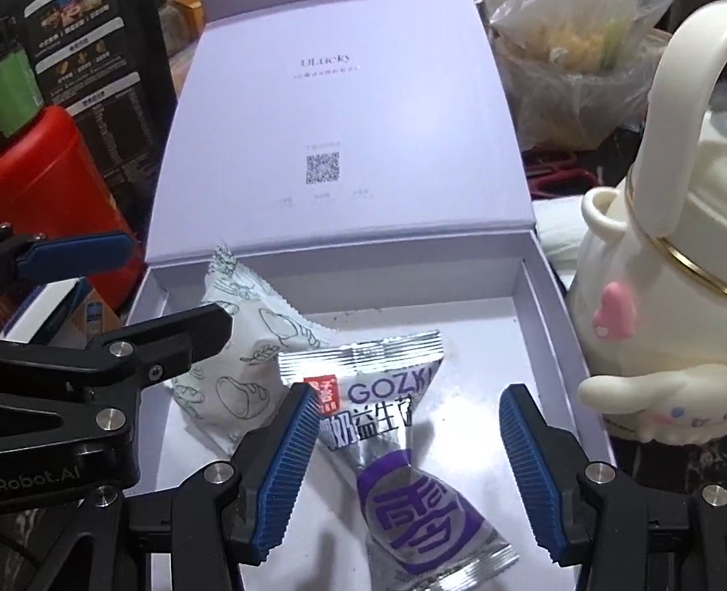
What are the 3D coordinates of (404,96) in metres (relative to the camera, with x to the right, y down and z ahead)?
(0.022, -0.120, 0.228)

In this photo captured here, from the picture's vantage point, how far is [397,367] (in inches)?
6.34

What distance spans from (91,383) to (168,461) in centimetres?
14.0

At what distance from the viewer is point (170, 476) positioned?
19.7 centimetres

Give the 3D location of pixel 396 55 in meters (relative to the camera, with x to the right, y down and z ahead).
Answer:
(0.018, -0.157, 0.238)

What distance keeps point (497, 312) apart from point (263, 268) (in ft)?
0.448

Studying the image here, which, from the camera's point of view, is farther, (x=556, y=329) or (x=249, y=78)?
(x=249, y=78)

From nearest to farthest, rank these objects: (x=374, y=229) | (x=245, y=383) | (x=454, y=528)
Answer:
1. (x=454, y=528)
2. (x=245, y=383)
3. (x=374, y=229)

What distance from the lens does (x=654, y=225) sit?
100 mm

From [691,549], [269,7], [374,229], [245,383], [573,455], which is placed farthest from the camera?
[269,7]

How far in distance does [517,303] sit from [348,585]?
0.586 feet

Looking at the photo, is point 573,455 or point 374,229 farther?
point 374,229

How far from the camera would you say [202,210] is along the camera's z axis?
0.225m

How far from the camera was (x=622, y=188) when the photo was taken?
5.13 inches

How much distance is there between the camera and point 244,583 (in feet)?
0.518

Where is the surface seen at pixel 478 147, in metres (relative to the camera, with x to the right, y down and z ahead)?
(0.063, -0.082, 0.213)

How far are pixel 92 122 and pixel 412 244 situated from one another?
274mm

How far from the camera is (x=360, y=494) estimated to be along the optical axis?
13.5 centimetres

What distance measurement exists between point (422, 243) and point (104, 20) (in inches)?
11.58

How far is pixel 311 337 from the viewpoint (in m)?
0.177

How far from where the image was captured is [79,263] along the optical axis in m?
0.153

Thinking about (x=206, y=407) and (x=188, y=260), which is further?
(x=188, y=260)

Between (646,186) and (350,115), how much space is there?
177 millimetres
